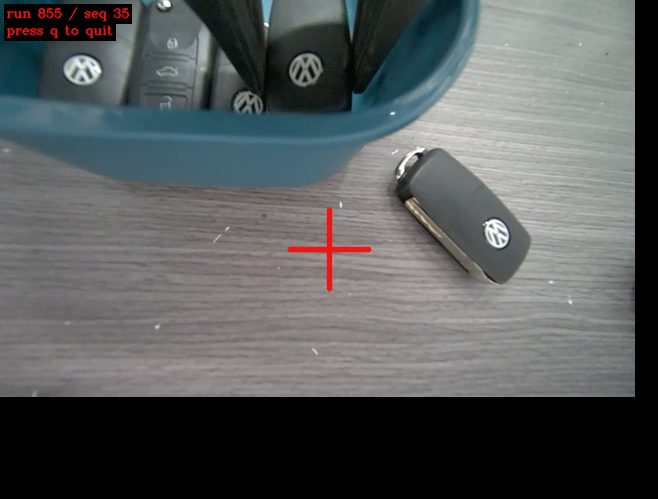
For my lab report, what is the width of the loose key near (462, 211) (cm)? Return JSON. {"estimate_cm": 3.4}
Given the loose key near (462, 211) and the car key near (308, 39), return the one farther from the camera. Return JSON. {"estimate": "loose key"}
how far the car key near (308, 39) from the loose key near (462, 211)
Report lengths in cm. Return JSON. {"estimate_cm": 9.4}
